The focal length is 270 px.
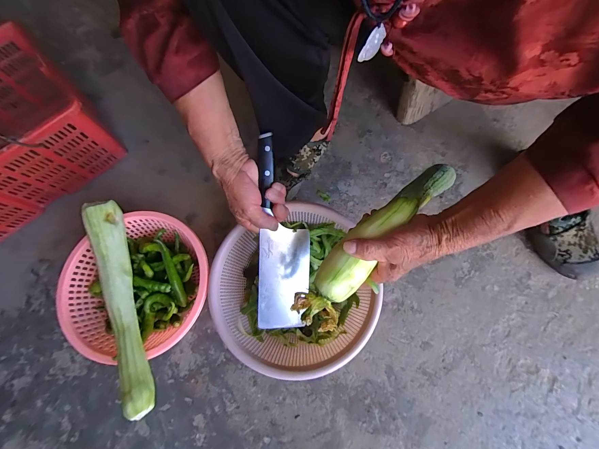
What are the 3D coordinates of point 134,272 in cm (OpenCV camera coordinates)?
(-29.0, 8.5, 47.6)

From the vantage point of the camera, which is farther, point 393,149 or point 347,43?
point 393,149

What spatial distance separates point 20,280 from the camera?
545mm

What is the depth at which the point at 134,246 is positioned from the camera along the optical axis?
521mm

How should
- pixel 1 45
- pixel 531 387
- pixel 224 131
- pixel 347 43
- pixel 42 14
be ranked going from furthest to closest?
1. pixel 42 14
2. pixel 1 45
3. pixel 531 387
4. pixel 224 131
5. pixel 347 43

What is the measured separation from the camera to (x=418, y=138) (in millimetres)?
602

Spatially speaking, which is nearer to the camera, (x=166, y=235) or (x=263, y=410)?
(x=263, y=410)

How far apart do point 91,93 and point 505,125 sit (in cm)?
98.5

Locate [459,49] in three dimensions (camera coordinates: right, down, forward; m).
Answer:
(0.122, -0.134, 0.207)

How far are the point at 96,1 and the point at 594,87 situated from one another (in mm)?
1052

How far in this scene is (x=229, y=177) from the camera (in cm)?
35.5

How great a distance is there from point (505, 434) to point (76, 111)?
2.916 ft

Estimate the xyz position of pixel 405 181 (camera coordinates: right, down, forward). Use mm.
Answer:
(228, -92, 579)

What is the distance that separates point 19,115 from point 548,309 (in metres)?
1.166

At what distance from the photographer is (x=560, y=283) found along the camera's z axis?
1.677 feet

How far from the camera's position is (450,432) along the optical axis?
0.449 metres

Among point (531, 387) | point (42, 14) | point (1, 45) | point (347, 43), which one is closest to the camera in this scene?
point (347, 43)

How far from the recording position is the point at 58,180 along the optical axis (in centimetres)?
54.3

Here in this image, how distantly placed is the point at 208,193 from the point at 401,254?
43.3 centimetres

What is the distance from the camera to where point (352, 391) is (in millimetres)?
473

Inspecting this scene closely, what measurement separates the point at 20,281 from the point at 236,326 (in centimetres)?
47.3

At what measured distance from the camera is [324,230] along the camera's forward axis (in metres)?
0.494
